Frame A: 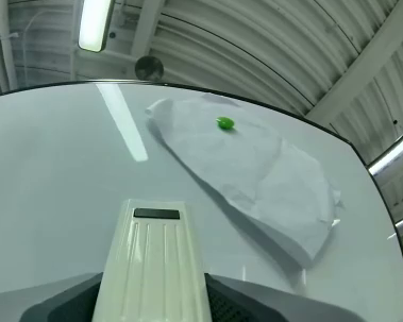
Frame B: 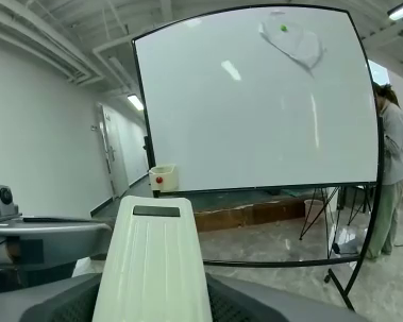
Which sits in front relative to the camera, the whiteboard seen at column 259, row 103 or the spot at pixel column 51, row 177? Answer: the whiteboard seen at column 259, row 103
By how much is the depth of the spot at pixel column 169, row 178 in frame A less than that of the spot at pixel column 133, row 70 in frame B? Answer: 105.9 inches
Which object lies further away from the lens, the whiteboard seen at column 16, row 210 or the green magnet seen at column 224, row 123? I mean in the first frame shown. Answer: the green magnet
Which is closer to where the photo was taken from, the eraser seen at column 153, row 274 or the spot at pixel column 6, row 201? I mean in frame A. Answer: the eraser seen at column 153, row 274
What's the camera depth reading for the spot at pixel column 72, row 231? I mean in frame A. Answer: 3.8 inches
